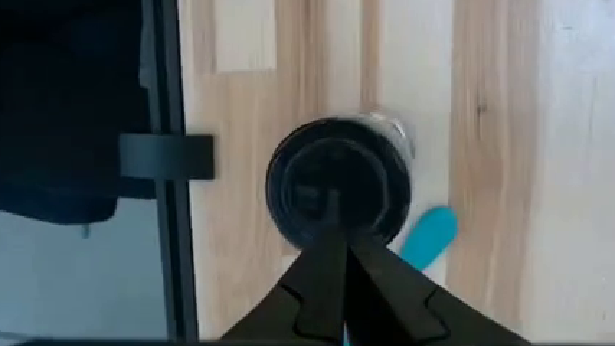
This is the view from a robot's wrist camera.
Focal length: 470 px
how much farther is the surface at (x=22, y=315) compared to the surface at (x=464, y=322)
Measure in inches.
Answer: 50.2 inches.
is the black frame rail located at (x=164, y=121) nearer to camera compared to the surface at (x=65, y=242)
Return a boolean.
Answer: True
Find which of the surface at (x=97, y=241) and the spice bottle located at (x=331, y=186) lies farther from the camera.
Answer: The surface at (x=97, y=241).
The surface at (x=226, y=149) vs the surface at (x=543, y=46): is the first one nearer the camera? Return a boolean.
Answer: False
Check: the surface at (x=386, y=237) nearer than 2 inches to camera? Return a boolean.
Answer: False
